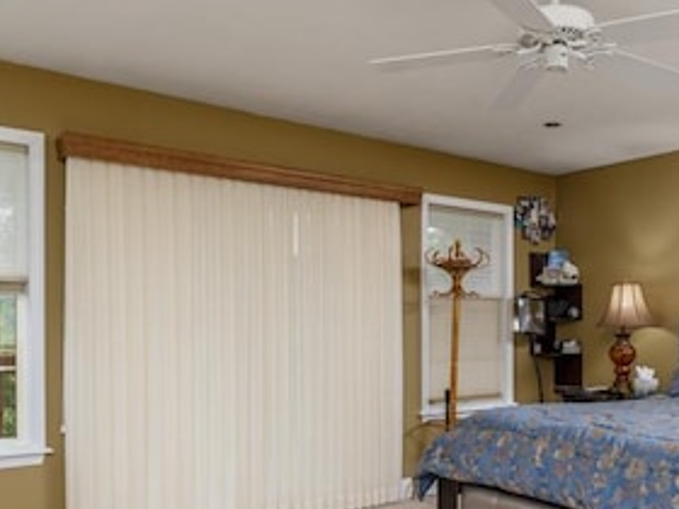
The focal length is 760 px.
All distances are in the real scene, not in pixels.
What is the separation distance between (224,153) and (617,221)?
111 inches

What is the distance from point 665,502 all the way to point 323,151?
3.25 metres

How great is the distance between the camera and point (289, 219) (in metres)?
4.72

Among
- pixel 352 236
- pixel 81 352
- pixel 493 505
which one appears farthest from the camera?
pixel 352 236

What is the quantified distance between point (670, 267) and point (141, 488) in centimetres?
363

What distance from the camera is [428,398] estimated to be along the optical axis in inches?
206

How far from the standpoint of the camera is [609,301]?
527 cm

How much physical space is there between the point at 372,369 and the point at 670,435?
252 cm

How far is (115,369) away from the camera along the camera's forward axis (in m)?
4.17

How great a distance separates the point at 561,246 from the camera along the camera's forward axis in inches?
234

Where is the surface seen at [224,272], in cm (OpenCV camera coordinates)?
(-61, 12, 450)

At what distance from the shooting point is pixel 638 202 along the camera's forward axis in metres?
5.28

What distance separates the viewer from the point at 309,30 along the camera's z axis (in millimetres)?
3412

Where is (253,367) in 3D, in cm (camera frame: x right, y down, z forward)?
(-47, 67, 454)

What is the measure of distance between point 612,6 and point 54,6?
2.18 m

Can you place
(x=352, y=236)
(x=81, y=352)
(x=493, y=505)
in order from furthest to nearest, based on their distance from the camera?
1. (x=352, y=236)
2. (x=81, y=352)
3. (x=493, y=505)

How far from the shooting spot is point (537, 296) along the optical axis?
5706 millimetres

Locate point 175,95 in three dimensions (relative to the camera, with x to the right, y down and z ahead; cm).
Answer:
(-84, -84, 452)

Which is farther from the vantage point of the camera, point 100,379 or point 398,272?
point 398,272

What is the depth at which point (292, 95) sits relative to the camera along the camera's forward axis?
4.35 meters

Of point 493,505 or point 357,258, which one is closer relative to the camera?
point 493,505

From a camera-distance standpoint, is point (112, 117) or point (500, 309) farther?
point (500, 309)

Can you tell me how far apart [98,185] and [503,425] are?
2386mm
